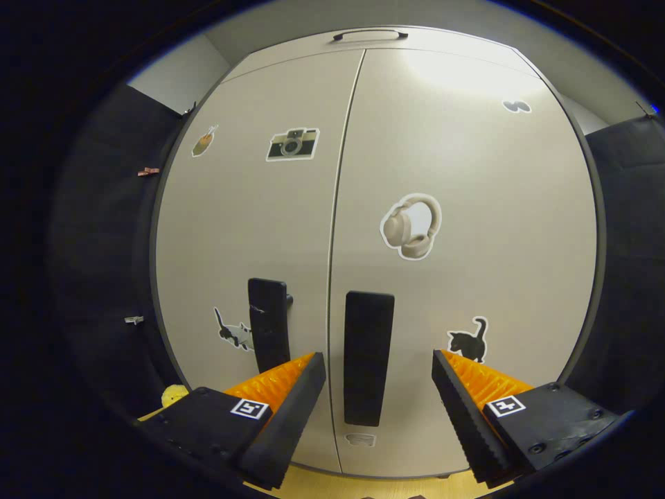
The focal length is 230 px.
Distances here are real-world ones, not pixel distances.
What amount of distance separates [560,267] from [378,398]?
197 mm

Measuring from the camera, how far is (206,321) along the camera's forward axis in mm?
212

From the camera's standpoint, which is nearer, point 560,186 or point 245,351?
point 560,186

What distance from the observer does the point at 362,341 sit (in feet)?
0.46

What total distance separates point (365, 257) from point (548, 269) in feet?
0.51

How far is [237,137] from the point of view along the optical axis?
0.20 metres

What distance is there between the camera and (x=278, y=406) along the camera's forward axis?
0.249 feet

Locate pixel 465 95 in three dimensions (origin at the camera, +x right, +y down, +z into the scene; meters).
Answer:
(0.115, -0.171, 0.134)

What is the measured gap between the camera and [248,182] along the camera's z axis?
0.19m

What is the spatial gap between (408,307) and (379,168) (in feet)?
0.40

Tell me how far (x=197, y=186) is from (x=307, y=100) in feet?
0.52

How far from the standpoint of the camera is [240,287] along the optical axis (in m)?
0.19

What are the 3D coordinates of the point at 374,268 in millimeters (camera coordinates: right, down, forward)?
(30, 16, 158)

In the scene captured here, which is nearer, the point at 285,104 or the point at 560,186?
the point at 560,186

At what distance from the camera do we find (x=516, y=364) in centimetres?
12.0

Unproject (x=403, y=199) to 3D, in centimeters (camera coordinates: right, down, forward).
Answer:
(5.0, -4.1, 15.2)

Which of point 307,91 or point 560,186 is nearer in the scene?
point 560,186

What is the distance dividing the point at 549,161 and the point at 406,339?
0.22 metres

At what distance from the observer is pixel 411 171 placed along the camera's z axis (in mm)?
151

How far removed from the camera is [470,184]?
137 millimetres

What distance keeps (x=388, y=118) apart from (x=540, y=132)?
0.15 metres
